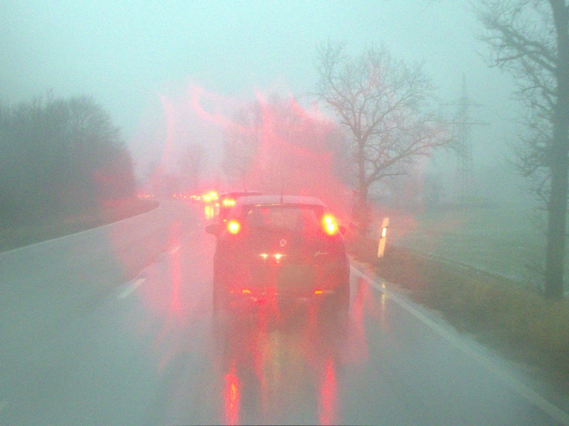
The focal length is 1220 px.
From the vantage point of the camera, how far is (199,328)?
13.7 m

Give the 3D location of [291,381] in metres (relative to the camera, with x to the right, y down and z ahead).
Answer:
(0.08, 1.90, 13.77)

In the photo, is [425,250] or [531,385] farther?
[425,250]

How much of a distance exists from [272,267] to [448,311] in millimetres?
2979

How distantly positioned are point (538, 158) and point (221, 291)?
1580 cm

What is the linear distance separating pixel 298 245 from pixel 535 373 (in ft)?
12.8

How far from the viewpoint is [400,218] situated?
26794 millimetres

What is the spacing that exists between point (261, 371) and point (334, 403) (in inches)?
34.8

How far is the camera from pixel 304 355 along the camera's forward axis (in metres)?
13.8

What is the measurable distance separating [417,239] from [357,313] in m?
13.1

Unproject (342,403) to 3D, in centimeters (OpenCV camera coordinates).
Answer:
(65, 213, 1372)

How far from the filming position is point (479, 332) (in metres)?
13.3

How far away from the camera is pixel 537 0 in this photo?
28.0 meters

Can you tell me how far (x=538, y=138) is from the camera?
27.5 meters

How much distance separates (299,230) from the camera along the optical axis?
1378 cm

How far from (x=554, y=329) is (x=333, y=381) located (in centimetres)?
276

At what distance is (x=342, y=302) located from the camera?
1380cm

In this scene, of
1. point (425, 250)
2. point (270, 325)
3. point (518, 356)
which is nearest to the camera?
point (518, 356)

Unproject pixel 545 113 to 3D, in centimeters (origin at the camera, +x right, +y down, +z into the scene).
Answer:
(585, -221, 2742)

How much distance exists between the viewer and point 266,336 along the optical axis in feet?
45.1

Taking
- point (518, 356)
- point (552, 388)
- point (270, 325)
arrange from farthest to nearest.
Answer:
point (270, 325) → point (518, 356) → point (552, 388)

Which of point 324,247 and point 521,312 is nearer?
point 324,247

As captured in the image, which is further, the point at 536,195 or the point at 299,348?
the point at 536,195
